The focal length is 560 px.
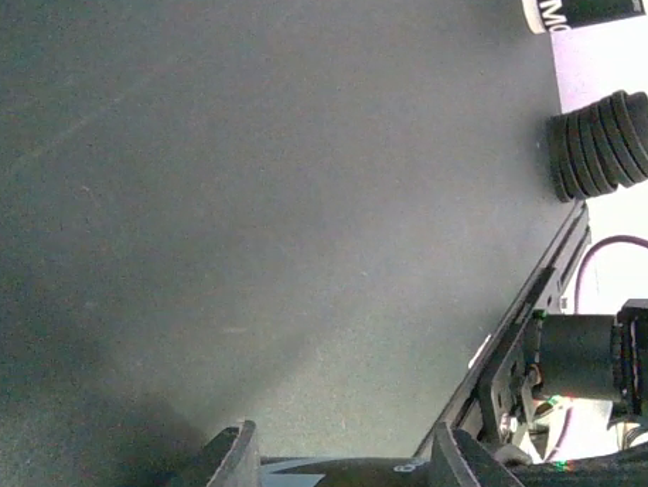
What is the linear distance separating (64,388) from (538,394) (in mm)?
351

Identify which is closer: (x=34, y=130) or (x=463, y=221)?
(x=34, y=130)

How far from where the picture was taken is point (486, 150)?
15.30 inches

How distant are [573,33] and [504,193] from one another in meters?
0.274

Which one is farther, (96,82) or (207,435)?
(207,435)

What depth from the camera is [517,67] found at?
460 millimetres

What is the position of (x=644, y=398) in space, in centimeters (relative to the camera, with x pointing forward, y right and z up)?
(34.3, 20.6, -9.9)

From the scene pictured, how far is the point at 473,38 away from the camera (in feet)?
1.260

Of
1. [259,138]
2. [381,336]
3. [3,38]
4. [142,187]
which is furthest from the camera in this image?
[381,336]

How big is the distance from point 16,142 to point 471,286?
27.9 cm

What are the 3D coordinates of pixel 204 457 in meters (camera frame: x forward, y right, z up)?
(0.077, -0.017, -0.030)

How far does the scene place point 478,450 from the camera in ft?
0.256

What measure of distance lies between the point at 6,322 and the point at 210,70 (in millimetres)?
100

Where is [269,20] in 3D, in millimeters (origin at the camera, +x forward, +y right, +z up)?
(211, -20, 83)

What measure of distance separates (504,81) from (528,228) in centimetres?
12.1

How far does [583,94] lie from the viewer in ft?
1.970

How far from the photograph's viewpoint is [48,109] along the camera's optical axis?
140 mm

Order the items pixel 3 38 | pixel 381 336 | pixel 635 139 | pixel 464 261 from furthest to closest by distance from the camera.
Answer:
pixel 635 139
pixel 464 261
pixel 381 336
pixel 3 38

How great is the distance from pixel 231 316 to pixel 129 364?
0.040 meters

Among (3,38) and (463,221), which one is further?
(463,221)

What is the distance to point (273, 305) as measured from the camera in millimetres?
201

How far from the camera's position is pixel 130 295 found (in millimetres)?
154

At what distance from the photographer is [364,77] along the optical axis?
263 millimetres
